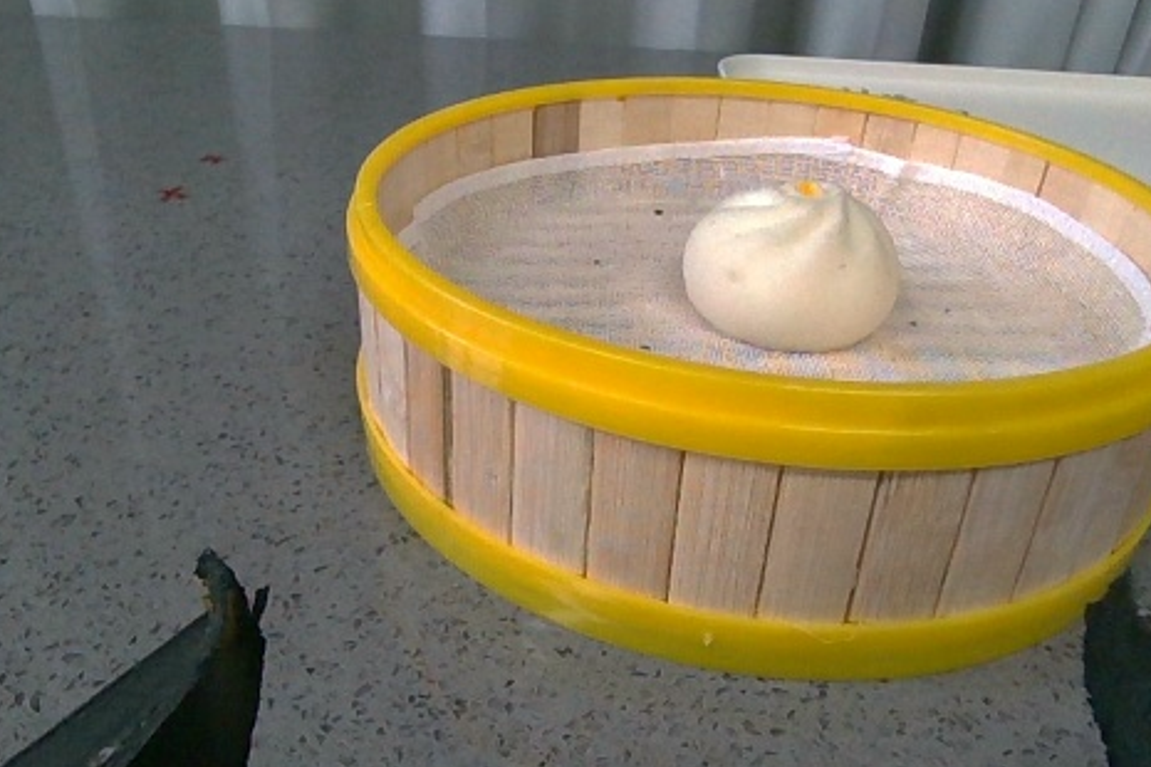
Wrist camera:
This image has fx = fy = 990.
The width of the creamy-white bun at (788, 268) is 57mm.
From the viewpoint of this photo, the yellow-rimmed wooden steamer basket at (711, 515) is 183mm away.
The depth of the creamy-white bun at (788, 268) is 251mm.
